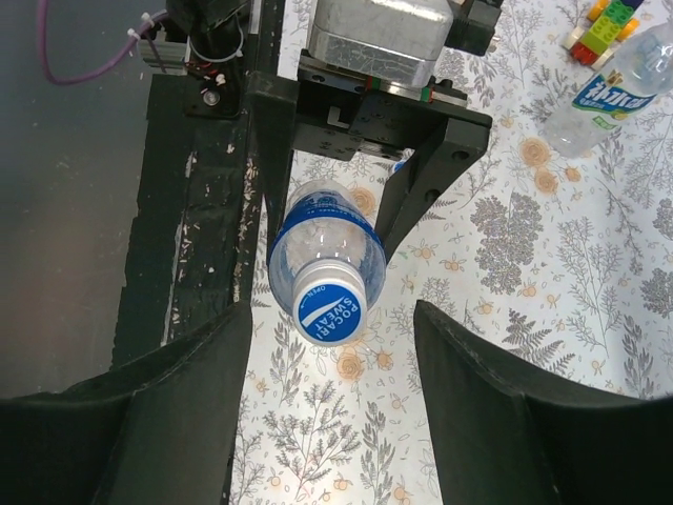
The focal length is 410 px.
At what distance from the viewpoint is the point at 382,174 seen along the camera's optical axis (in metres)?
0.50

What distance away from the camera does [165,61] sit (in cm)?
51.6

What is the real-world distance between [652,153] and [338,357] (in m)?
0.49

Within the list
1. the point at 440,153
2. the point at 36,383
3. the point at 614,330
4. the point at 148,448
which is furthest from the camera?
the point at 614,330

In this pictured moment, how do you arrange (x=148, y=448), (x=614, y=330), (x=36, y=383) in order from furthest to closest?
(x=614, y=330) > (x=36, y=383) > (x=148, y=448)

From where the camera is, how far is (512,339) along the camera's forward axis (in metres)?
0.47

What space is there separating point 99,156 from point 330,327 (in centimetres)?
45.2

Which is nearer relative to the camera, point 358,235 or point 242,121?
point 358,235

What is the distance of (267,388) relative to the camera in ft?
1.45

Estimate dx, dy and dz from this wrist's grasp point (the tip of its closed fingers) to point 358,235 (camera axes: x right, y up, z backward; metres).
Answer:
(0.012, 0.030, -0.050)

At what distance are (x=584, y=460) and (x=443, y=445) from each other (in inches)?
2.41

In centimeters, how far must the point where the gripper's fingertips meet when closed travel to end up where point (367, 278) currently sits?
5.1

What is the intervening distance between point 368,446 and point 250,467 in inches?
4.89

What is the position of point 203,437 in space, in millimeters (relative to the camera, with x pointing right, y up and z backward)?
(-31, -41, -94)

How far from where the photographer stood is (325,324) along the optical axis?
0.528ft

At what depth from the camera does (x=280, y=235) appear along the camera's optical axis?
20.7cm

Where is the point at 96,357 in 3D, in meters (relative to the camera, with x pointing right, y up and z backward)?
(-0.257, -0.107, -0.438)

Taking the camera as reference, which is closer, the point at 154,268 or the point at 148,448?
the point at 148,448

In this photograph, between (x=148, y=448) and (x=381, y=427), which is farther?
(x=381, y=427)

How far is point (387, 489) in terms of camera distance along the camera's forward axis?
16.85 inches

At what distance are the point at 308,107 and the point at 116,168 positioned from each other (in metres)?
0.36

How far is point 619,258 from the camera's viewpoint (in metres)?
0.50

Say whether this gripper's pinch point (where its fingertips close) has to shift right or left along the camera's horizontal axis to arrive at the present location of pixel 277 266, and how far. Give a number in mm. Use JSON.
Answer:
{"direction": "left", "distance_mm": 28}

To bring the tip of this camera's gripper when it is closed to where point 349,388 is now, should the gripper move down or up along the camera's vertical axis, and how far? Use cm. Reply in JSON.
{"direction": "down", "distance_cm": 12.3}

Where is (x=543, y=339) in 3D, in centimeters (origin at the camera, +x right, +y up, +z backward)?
(23.7, -9.5, -47.3)

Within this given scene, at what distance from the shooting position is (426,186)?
21.6 centimetres

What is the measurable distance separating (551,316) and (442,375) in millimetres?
434
